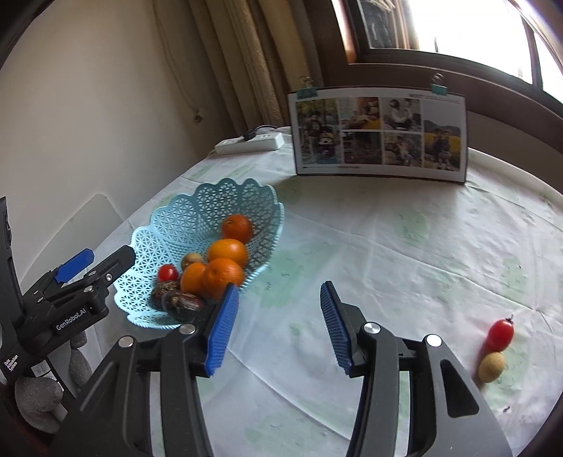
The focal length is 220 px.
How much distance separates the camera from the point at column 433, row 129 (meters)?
0.234 meters
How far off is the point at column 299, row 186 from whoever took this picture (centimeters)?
33.3 centimeters
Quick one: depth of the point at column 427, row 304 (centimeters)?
15.1 centimeters
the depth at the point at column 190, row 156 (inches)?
30.8 inches
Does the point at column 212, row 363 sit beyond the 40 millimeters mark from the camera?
Yep
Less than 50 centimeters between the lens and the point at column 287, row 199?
Yep
